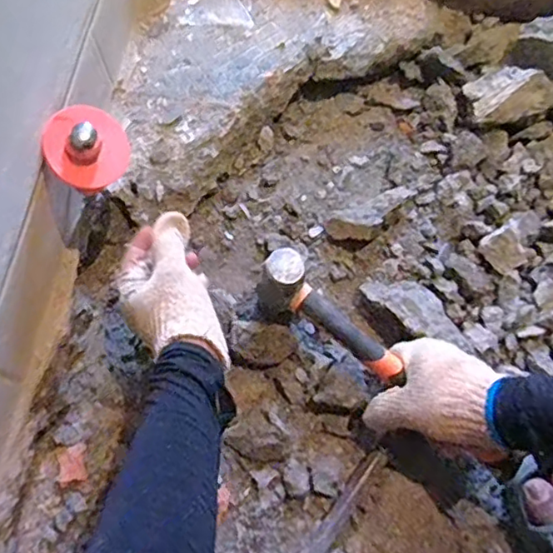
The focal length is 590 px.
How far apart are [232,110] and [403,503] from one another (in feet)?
1.46

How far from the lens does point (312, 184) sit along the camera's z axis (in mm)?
696

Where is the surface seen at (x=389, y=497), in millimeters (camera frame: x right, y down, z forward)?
(106, 209, 612)

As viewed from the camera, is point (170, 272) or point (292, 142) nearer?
point (170, 272)

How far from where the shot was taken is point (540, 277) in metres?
0.65

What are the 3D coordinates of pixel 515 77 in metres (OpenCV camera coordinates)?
(0.270, -0.231, 0.674)

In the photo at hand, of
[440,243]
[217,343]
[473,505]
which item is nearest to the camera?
[217,343]

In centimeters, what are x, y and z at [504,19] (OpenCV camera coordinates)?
(29.2, -33.5, 75.1)

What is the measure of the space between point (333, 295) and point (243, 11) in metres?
0.36

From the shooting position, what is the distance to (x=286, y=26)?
685 mm

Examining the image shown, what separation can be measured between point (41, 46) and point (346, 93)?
0.39 m

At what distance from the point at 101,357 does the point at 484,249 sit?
428 millimetres

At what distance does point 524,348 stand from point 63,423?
475 millimetres

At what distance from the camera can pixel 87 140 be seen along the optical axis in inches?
18.92

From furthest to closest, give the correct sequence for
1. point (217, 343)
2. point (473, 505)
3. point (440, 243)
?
point (440, 243), point (473, 505), point (217, 343)

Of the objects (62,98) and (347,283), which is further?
(347,283)

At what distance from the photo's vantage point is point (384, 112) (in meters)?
0.72

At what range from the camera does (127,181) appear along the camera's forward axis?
0.62m

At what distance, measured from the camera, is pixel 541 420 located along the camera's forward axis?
47.1cm

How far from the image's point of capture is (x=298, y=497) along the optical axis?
597mm

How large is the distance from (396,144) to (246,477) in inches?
16.18

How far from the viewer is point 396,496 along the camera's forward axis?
0.61m
